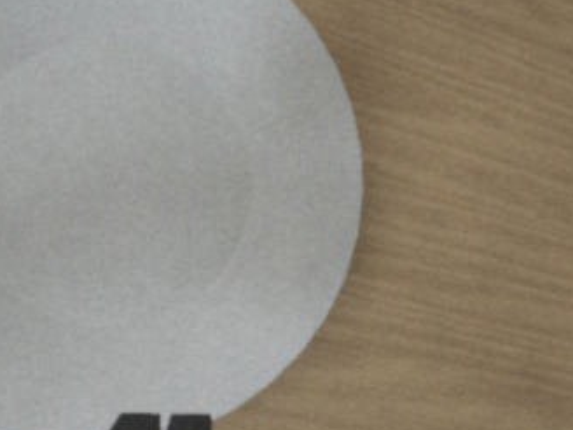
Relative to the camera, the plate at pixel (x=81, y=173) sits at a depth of 0.219 metres.
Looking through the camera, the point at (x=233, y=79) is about 0.232 metres away.
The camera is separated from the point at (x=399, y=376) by 0.261 metres.
